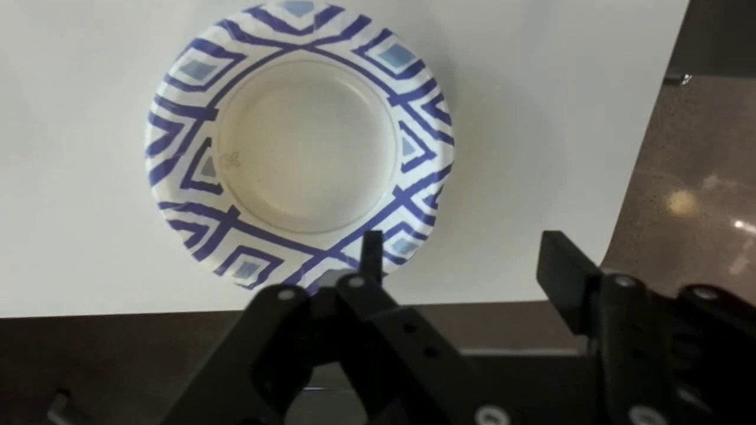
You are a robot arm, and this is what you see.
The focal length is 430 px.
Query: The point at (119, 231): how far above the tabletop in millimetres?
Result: 0
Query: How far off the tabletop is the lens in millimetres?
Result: 253
